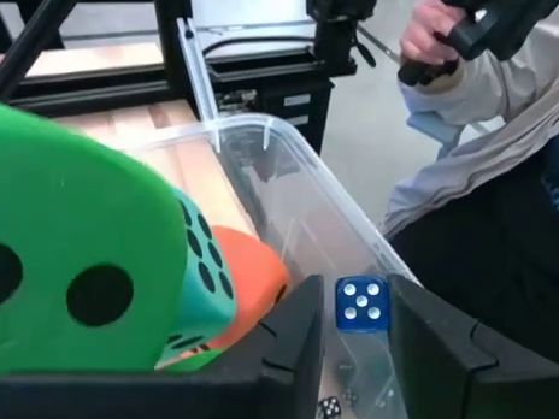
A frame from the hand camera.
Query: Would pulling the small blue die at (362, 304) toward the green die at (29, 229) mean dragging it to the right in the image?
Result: no
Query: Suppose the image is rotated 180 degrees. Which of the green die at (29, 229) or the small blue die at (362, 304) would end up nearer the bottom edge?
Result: the green die
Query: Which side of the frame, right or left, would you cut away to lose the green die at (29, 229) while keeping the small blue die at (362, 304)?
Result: left
